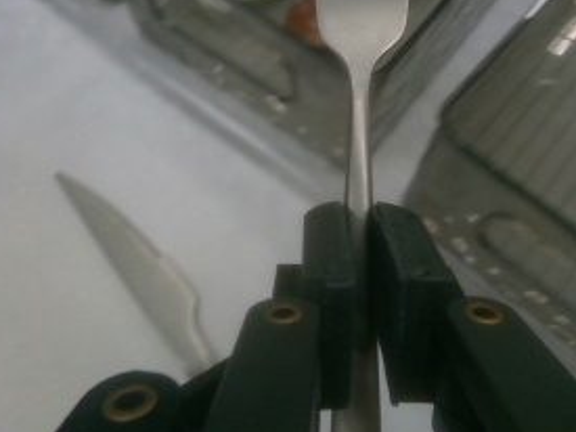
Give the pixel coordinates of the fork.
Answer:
(357, 19)

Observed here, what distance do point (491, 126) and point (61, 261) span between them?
21.8 centimetres

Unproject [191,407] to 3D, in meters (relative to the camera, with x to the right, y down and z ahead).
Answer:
(-0.013, 0.025, 0.061)

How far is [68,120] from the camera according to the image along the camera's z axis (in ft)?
0.791

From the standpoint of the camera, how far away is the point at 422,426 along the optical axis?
18.4 centimetres

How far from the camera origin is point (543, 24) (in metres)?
0.243

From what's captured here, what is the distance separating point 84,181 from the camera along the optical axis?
22.9 cm

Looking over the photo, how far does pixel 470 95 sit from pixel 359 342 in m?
0.185

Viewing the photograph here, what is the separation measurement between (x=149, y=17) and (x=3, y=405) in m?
0.185

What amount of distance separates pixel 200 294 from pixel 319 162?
8.4cm

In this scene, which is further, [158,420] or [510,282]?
[510,282]

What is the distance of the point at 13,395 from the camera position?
0.198 meters

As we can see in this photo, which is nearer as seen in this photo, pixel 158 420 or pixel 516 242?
pixel 158 420

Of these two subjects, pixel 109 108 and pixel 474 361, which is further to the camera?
pixel 109 108

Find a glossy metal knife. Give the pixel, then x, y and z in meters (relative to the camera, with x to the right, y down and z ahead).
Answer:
[141,261], at (-0.066, 0.020, 0.213)

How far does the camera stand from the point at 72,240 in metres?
0.219

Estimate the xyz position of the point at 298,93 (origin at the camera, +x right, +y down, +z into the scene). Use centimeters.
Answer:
(0.5, -5.0, 18.6)

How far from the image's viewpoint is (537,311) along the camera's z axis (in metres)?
0.183

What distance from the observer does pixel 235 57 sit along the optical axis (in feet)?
0.650
